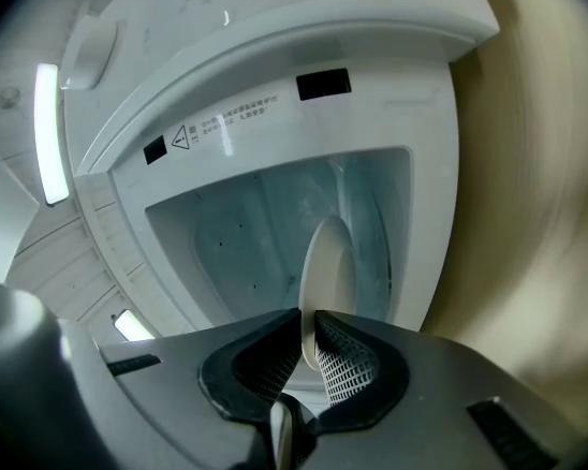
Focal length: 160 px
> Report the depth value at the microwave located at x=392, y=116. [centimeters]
about 5.0 centimeters
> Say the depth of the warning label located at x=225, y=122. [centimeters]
about 6.2 centimeters
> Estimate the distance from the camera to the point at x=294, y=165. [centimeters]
about 30.9 centimeters
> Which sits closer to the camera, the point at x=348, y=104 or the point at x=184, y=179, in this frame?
the point at x=348, y=104
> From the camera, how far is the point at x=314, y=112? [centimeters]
about 5.5 centimeters
